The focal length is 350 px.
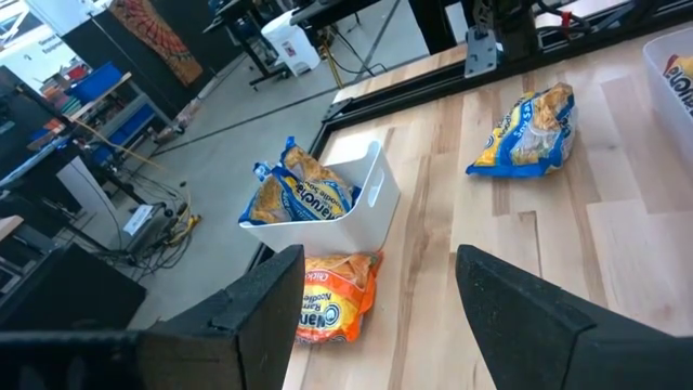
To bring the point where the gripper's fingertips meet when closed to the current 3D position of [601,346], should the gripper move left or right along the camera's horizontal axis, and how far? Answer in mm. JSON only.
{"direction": "right", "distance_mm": 28}

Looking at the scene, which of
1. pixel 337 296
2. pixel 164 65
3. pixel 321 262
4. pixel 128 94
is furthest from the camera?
pixel 164 65

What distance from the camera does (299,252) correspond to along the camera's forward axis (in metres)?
0.10

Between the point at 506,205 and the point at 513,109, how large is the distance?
119 millimetres

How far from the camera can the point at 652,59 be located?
34.0 cm

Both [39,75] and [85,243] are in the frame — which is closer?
[85,243]

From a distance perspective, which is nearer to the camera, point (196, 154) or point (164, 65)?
point (196, 154)

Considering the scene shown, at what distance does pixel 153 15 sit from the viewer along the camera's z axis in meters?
5.00

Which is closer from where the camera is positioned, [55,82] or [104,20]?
[55,82]

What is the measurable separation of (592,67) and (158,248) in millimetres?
3032

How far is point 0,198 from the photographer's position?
2334 mm

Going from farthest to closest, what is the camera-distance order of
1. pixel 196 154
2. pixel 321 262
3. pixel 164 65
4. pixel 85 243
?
pixel 164 65 > pixel 196 154 > pixel 85 243 > pixel 321 262

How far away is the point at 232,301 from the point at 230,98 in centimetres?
533.5

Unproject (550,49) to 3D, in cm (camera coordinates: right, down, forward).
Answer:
(29.3, -21.8, 50.8)

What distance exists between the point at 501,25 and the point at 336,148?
33.1cm

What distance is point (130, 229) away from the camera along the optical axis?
301.8cm

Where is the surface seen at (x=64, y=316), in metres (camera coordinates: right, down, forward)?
(-1.610, 0.668, 1.959)

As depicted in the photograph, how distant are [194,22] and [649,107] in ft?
20.10

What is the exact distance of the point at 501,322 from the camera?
0.08m

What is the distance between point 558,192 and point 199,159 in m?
3.89

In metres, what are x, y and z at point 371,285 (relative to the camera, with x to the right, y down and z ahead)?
(0.024, 0.095, 0.384)

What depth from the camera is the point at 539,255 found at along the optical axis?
0.33 metres

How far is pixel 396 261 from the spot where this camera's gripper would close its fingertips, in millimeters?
304

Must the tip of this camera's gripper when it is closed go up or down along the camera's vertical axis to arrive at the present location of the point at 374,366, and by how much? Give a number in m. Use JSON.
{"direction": "down", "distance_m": 0.141}

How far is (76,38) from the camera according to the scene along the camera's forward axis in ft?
14.04

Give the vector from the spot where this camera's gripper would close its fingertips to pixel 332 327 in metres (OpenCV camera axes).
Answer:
(-0.026, 0.108, 0.235)

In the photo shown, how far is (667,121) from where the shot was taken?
34.4 cm
